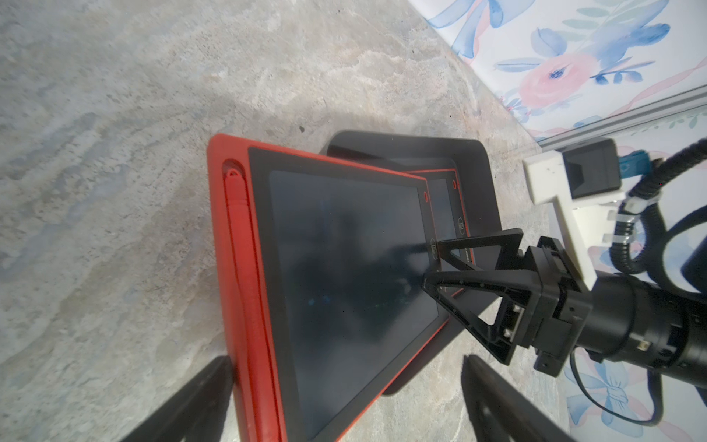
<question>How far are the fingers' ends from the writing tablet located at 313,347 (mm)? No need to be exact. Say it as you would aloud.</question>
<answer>thirty millimetres</answer>
